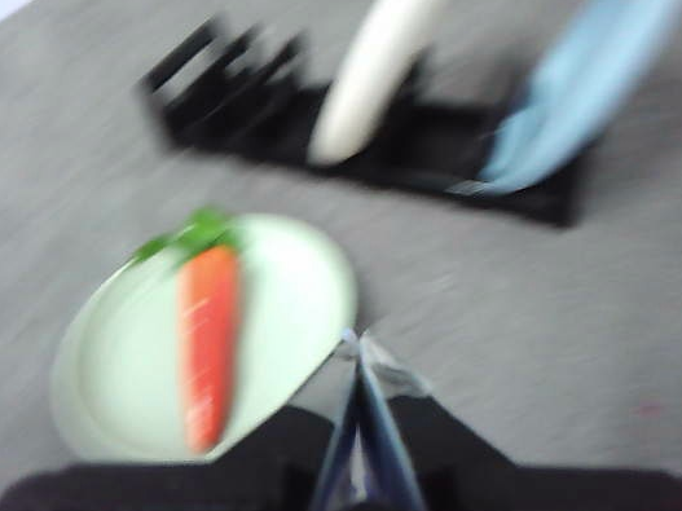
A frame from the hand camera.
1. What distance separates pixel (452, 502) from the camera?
6.1 centimeters
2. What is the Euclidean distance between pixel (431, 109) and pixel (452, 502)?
51.0 centimeters
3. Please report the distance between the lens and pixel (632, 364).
36.9 centimeters
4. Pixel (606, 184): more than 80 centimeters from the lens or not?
No
